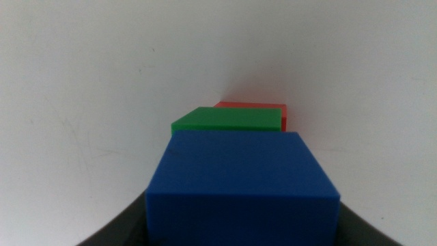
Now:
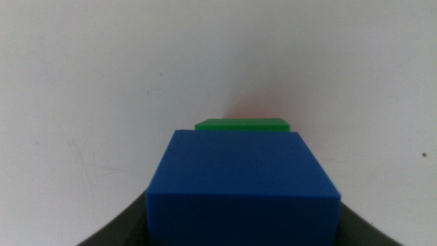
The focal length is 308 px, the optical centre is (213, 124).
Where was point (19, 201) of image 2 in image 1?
[20, 178]
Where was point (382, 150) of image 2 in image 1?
[399, 140]
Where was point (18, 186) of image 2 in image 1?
[17, 164]
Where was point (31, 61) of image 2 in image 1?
[20, 37]
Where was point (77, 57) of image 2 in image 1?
[65, 31]
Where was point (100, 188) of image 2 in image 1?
[96, 169]
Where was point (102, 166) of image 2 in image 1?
[97, 147]
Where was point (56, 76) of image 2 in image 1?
[45, 52]
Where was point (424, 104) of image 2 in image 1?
out of view
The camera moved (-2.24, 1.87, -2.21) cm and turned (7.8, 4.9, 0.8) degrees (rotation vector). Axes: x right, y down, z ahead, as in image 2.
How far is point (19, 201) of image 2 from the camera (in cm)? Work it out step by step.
Same point in image 1: (20, 178)
Lens distortion: small
Without the rotation = (20, 178) rotated by (-7.8, -4.9, -0.8) degrees = (-26, 231)
Disparity in x = -26 − 19 = -45 px
Pixels from centre = -26 − 213 = -239 px
Depth = (focal length × move right − pixels from centre × move ahead) ÷ disparity = (308 × (-2.24) − (-239) × (-2.21)) ÷ (-45) = (-689.92 − 528.19) ÷ (-45) = -1218.11 ÷ (-45) = 27.1 cm
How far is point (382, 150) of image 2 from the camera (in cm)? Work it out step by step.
Same point in image 1: (399, 140)
Lens distortion: small
Without the rotation = (399, 140) rotated by (-7.8, -4.9, -0.8) degrees = (368, 179)
Disparity in y = 179 − 150 = 29 px
Pixels from centre = 179 − 124 = 55 px
Depth = (focal length × move down − pixels from centre × move ahead) ÷ disparity = (308 × 1.87 − 55 × (-2.21)) ÷ 29 = (575.96 − (-121.55)) ÷ 29 = 697.51 ÷ 29 = 24.1 cm
